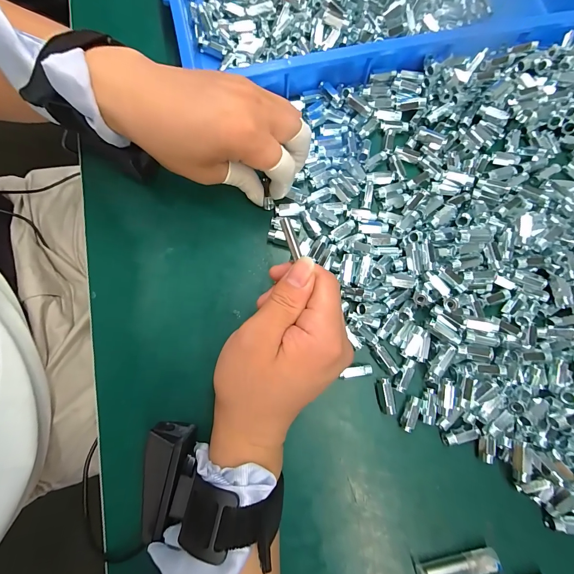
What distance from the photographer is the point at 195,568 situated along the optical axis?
0.16 meters

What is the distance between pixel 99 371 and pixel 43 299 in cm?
15.9

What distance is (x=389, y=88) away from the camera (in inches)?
12.01

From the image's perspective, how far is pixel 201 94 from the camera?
7.84 inches

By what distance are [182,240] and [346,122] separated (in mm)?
199

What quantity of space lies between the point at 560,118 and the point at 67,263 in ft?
1.84

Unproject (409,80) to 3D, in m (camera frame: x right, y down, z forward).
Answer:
(0.122, -0.206, 0.304)

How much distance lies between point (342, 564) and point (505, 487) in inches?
5.50

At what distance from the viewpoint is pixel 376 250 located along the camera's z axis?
271 millimetres

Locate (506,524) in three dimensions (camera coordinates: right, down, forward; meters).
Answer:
(0.169, 0.183, 0.235)

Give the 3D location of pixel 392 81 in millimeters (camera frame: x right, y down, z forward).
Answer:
(105, -205, 304)

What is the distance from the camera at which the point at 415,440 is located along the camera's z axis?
0.24m

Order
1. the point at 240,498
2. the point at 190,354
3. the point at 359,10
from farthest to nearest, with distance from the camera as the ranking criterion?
the point at 359,10 > the point at 190,354 > the point at 240,498

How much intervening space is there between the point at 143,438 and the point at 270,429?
0.11 m

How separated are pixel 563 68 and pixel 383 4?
18.6cm

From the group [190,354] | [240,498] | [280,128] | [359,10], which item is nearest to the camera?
[240,498]

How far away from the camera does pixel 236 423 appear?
0.602 ft

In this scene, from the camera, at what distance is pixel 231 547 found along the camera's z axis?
6.47 inches

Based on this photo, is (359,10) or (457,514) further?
(359,10)

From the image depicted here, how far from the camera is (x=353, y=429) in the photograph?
0.25 m

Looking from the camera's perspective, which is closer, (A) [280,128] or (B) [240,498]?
(B) [240,498]

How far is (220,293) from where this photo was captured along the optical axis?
0.27 meters

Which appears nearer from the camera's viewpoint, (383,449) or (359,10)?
(383,449)
